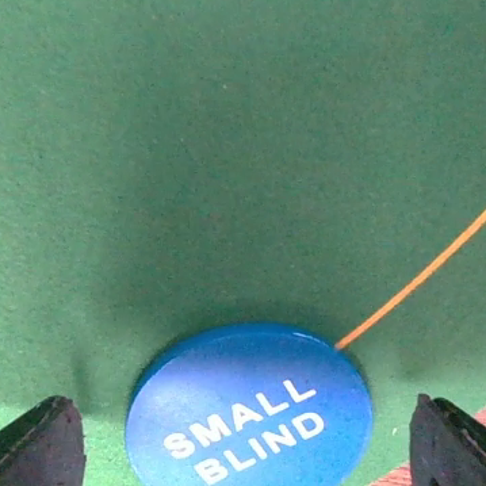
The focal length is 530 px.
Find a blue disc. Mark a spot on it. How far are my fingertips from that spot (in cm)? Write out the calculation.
Where the fingertips would meet: at (248, 430), depth: about 9.5 cm
Blue disc: at (249, 418), depth: about 10.2 cm
Ahead = object depth - fingertip depth = 10.2 - 9.5 = 0.7 cm
Right of the fingertips: about 0.0 cm
Down from the fingertips: about 0.0 cm
Total distance = sqrt(ahead^2 + right^2 + down^2) = sqrt(0.7^2 + 0.0^2 + 0.0^2) = 0.7 cm
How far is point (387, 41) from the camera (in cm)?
7.8
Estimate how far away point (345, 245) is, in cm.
9.2
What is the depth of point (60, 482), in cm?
8.5
